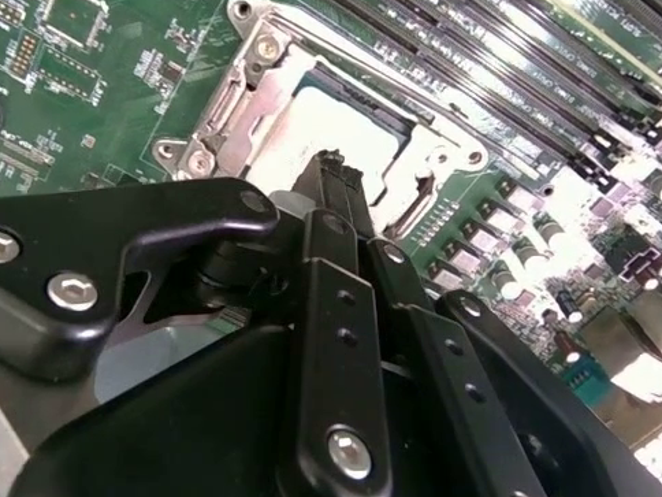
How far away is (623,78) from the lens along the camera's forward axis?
181 mm

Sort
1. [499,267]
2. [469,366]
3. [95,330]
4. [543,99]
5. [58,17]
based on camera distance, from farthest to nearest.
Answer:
1. [499,267]
2. [543,99]
3. [58,17]
4. [469,366]
5. [95,330]

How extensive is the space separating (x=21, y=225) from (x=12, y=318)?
1.7 centimetres

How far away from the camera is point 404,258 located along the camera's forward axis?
133 millimetres

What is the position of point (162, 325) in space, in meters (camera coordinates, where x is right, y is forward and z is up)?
(-0.033, 0.106, -0.015)

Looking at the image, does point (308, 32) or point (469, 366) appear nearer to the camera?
point (469, 366)

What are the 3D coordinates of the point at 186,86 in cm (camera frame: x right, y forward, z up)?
(-4.8, 17.7, 5.4)

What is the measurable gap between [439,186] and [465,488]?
0.134 meters

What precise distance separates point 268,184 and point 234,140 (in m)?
0.019

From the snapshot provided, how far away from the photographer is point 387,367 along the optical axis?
97mm

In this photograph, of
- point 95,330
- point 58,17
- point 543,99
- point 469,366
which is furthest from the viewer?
point 543,99

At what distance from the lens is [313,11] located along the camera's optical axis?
0.165m

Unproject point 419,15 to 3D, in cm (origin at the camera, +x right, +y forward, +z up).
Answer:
(2.7, 16.6, 7.2)

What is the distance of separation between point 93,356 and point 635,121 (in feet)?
0.585

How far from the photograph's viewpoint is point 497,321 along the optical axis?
0.126 meters

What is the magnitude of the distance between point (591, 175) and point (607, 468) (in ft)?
0.390

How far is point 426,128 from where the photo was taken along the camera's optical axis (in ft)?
0.597

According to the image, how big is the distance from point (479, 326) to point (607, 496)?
40 mm

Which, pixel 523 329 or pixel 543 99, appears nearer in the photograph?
pixel 543 99

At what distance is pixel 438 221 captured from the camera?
20.8 cm

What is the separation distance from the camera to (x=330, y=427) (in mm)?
69

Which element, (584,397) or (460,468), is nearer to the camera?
(460,468)

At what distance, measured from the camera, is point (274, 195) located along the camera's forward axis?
0.447 feet
